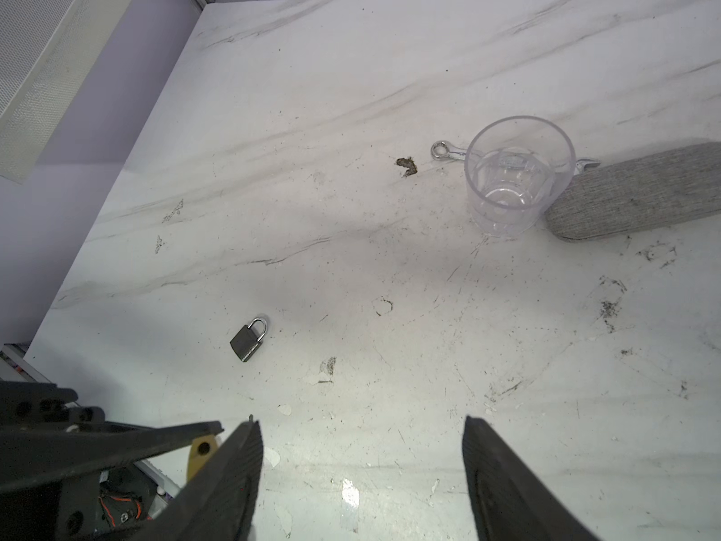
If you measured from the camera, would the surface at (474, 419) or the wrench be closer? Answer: The nearer one is the surface at (474, 419).
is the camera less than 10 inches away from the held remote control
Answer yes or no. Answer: I can't see the held remote control here.
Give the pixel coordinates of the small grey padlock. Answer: (249, 337)
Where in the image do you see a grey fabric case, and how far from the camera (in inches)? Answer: (651, 192), 10.5 inches
